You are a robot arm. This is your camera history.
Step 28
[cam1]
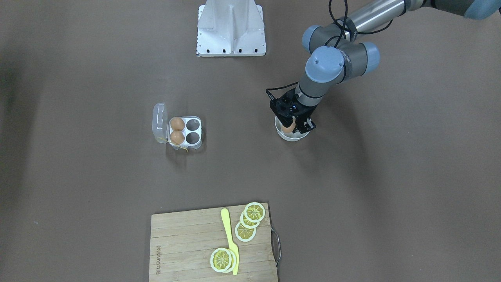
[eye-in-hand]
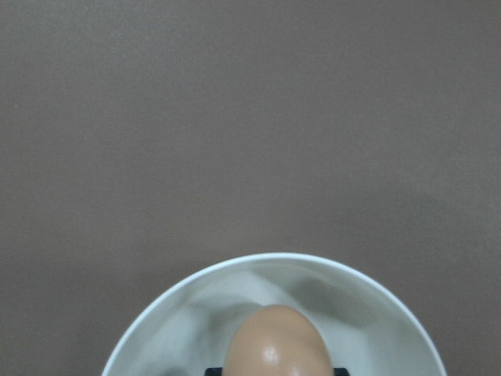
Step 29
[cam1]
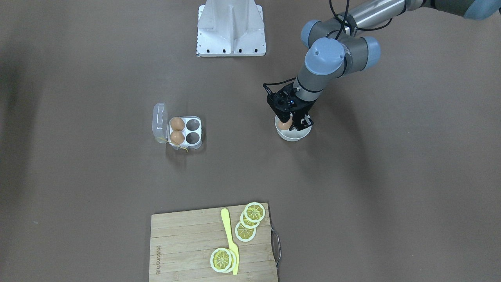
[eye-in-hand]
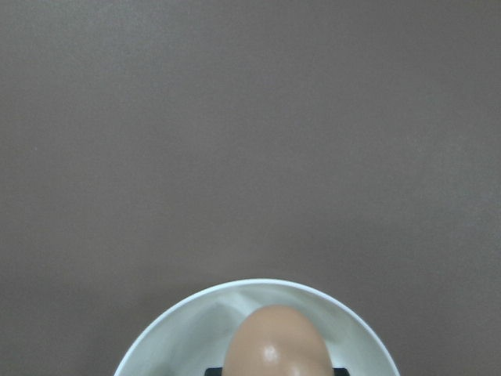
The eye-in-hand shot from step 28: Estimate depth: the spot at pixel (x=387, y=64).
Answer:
Looks like 17.3 cm.
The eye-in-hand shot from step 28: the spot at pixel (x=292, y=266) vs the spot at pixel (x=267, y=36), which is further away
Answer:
The spot at pixel (x=267, y=36) is further away.
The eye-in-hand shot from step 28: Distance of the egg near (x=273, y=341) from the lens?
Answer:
12.7 cm or so.
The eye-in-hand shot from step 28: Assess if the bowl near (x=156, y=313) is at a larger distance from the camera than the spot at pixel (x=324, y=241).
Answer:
No.
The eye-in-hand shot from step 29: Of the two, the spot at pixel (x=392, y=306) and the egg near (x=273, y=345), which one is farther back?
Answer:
The spot at pixel (x=392, y=306).
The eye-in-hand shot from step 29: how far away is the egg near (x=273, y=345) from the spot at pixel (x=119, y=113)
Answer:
Looks like 13.6 cm.
